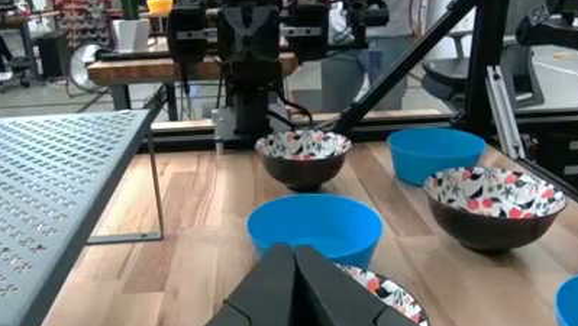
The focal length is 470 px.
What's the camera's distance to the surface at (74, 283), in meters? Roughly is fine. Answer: Looks like 0.41 m.
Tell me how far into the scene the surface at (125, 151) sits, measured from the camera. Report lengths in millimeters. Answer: Approximately 338 mm.
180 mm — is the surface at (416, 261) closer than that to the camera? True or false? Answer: False.
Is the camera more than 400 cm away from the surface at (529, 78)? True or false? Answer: False.
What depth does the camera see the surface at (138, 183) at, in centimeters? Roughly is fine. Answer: It's about 63 cm away.
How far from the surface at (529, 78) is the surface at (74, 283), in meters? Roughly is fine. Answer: Straight line: 2.91 m.
